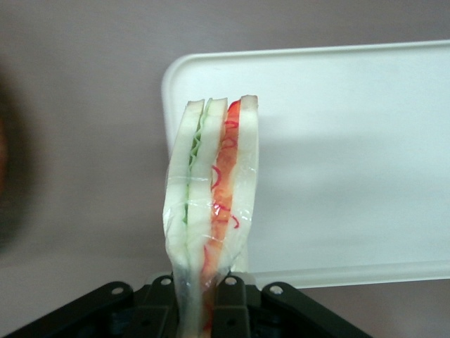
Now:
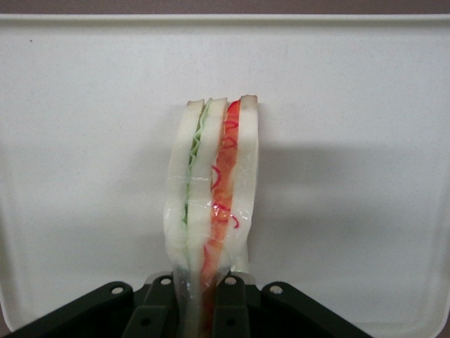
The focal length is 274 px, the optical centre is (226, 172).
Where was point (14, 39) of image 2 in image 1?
[209, 69]
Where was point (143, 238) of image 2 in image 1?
[288, 207]
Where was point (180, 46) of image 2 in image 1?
[325, 67]
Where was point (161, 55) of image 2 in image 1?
[311, 74]
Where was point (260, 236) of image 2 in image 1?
[372, 200]
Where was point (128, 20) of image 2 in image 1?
[290, 50]
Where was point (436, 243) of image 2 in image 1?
out of view
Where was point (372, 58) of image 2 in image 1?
out of view
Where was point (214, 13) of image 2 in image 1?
[349, 43]
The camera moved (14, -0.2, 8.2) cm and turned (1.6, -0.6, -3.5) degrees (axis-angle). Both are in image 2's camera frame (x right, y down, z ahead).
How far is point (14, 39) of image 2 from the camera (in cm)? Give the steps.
Same point in image 1: (209, 69)
Lens distortion: small
With the camera's turn undone = (209, 69) rotated by (-1.6, 0.6, 3.5) degrees = (218, 77)
Parallax in x = 218 − 14 = 204 px
Pixels from centre = 218 − 226 = -8 px
Depth = (focal length × move right − pixels from centre × move ahead) / parallax = (274 × 14 − (-8) × 8.2) / 204 = (3836 − (-65.6)) / 204 = 3901.6 / 204 = 19.1 cm
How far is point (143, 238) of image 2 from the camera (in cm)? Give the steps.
Same point in image 1: (288, 207)
Lens distortion: small
With the camera's turn undone = (288, 207) rotated by (-1.6, 0.6, 3.5) degrees = (289, 219)
Parallax in x = 289 − 143 = 146 px
Pixels from centre = 289 − 226 = 63 px
Depth = (focal length × move right − pixels from centre × move ahead) / parallax = (274 × 14 − 63 × 8.2) / 146 = (3836 − 516.6) / 146 = 3319.4 / 146 = 22.7 cm
